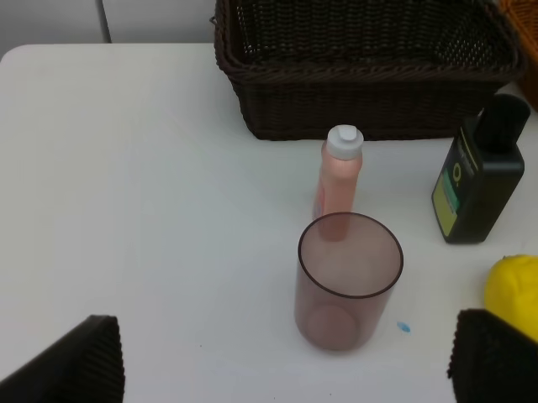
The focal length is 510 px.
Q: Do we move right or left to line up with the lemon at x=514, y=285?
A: right
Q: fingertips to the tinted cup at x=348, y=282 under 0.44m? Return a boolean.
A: true
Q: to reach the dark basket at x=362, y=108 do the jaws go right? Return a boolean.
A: true
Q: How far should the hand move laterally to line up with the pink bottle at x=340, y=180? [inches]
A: right by 2in
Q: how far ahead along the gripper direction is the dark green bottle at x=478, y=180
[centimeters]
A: approx. 27cm
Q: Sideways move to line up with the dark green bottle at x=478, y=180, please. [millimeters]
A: right by 158mm
